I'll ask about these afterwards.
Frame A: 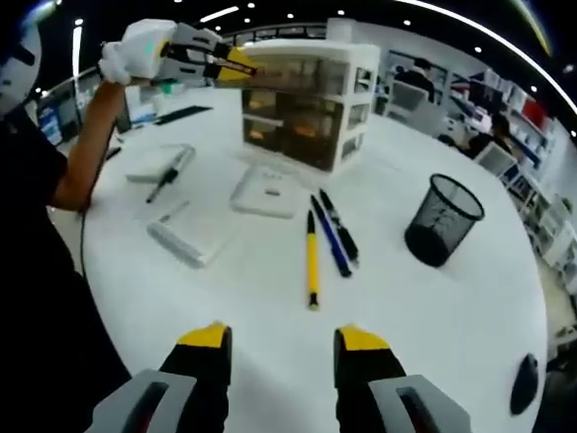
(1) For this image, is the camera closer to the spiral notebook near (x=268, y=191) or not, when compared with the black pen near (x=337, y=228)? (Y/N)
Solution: N.
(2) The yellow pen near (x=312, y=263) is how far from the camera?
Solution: 221 mm.
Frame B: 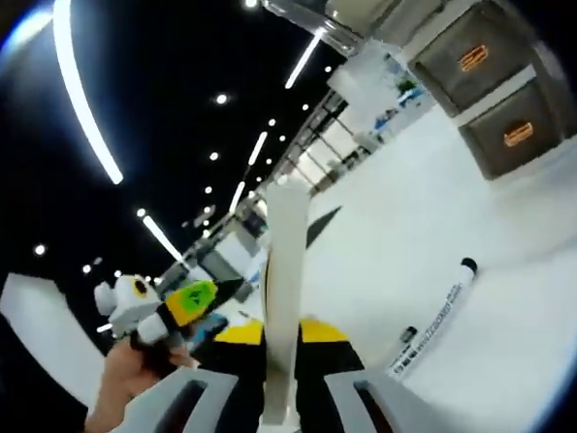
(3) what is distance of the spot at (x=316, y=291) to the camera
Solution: 286 mm.
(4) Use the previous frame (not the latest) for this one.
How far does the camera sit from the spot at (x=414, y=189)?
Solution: 376 mm.
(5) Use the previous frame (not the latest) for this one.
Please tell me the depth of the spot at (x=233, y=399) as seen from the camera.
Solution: 118 mm.
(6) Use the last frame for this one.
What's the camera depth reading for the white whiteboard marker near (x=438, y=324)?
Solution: 88 mm.
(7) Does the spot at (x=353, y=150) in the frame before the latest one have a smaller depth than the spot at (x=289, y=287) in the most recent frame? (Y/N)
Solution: N.
